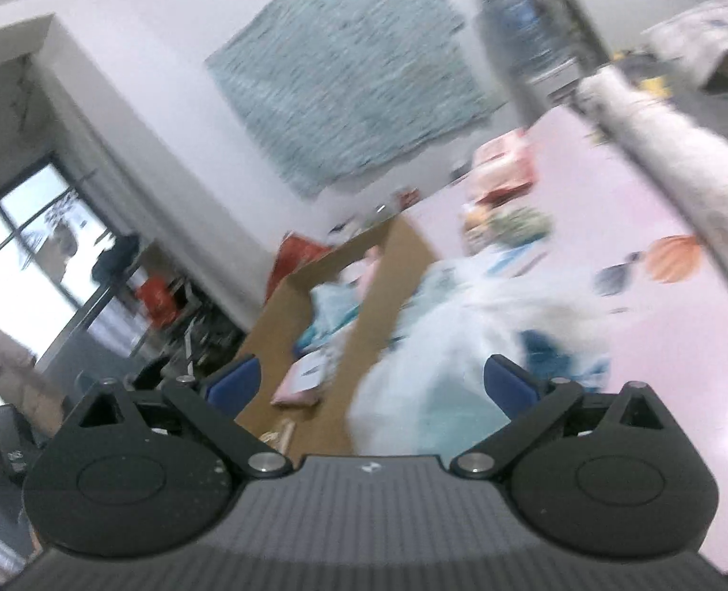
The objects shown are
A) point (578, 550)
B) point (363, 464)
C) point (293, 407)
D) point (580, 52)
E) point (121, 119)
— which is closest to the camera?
point (578, 550)

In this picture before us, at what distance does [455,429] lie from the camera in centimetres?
24.8

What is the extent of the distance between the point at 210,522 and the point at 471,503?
0.136ft

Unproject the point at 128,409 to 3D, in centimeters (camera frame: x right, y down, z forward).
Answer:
(-5.7, 2.8, 6.8)

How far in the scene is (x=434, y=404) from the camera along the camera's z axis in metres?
0.261

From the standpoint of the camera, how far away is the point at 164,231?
194.0 cm

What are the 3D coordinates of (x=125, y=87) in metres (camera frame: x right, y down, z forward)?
(-1.388, -1.179, 1.422)

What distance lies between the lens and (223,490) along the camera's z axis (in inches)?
1.95

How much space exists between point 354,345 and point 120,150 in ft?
6.960

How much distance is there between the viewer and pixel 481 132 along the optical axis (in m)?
1.593

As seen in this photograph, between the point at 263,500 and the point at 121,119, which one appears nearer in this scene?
the point at 263,500

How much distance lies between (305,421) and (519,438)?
51.4 centimetres

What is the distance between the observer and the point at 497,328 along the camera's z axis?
277 mm

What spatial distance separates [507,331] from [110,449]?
0.925 ft

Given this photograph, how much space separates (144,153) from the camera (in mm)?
1655

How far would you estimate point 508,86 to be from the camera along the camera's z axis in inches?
55.23

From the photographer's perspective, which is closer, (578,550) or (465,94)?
(578,550)

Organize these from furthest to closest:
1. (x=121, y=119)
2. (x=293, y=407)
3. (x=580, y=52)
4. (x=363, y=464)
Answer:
(x=121, y=119)
(x=580, y=52)
(x=293, y=407)
(x=363, y=464)

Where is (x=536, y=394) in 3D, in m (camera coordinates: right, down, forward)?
(0.047, 0.027, 0.086)

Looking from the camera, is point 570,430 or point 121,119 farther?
point 121,119

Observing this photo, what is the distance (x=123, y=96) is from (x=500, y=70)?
2035 millimetres

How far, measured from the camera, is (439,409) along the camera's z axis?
0.259 meters

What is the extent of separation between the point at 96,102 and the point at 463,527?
96.22 inches
